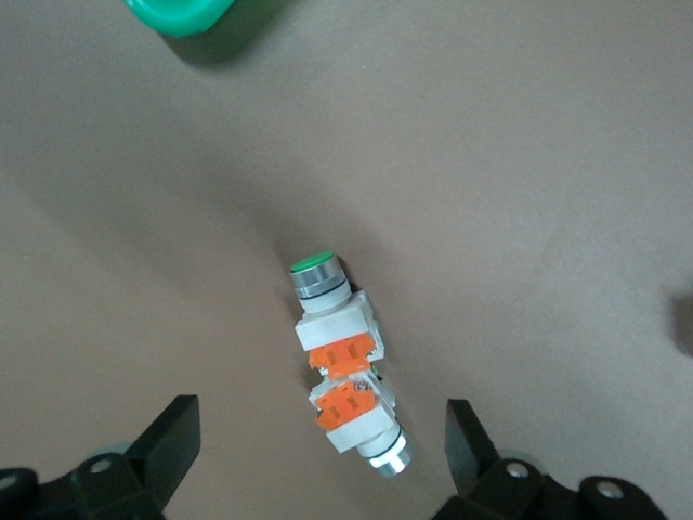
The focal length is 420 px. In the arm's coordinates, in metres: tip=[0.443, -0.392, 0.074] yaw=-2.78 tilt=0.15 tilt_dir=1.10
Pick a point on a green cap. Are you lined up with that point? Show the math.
Green cap: at (313, 263)
Spot straight below the gripper: (342, 363)
Error right in the image ≈ -0.014 m
Error up in the image ≈ 0.052 m
Image right, in the arm's axes = (cos(yaw), sin(yaw)) = (cos(-2.78), sin(-2.78)) = (-0.935, -0.354)
Image up, in the arm's axes = (-sin(yaw), cos(yaw)) = (0.354, -0.935)
Move = error right × image right + error up × image up = -0.014 × (-0.935, -0.354) + 0.052 × (0.354, -0.935) = (0.031, -0.044) m
Target = tip + move = (0.443, -0.392) + (0.031, -0.044) = (0.474, -0.436) m
Distance to move = √(0.031² + (-0.044)²) = 0.054 m
Lined up (within 0.02 m)? 0.054 ≥ 0.02, so no
